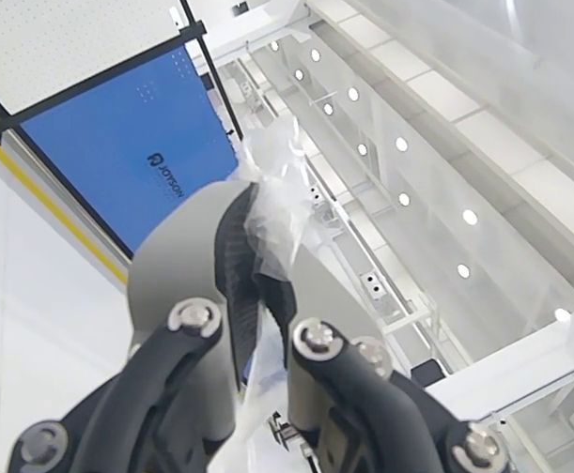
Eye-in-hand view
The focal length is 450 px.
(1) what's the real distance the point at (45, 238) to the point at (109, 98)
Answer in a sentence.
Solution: The 3D distance between the point at (45, 238) and the point at (109, 98) comes to 0.78 m.
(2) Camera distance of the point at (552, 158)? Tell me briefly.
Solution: The point at (552, 158) is at a depth of 5.70 m.
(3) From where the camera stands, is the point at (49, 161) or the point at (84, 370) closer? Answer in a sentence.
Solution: In the depth comparison of the point at (49, 161) and the point at (84, 370), the closer one is the point at (84, 370).
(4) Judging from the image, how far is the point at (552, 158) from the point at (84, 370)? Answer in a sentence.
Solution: Taking depth into account, the point at (552, 158) and the point at (84, 370) are 5.86 m apart.
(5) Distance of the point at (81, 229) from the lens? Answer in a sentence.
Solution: In camera coordinates, the point at (81, 229) has a depth of 2.54 m.
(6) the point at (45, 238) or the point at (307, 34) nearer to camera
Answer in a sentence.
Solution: Between the point at (45, 238) and the point at (307, 34), the one more in the foreground is the point at (45, 238).
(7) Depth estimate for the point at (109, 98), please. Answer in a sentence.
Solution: The distance between the lens and the point at (109, 98) is 2.19 m.
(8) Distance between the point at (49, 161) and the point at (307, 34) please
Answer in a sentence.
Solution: Between the point at (49, 161) and the point at (307, 34), the distance is 6.96 m.
